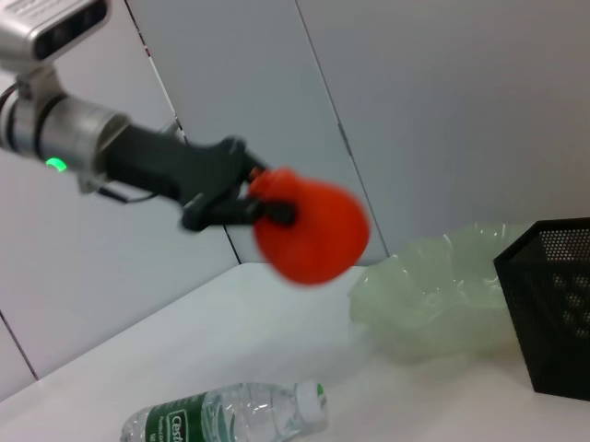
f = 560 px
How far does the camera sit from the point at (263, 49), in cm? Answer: 77.4 centimeters
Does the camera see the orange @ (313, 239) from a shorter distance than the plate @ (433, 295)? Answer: yes
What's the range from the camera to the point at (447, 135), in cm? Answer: 62.3 centimeters
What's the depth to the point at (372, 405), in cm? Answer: 48.0 centimeters
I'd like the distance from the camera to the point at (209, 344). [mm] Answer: 756 millimeters
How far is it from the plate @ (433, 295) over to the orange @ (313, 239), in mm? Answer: 270 millimeters
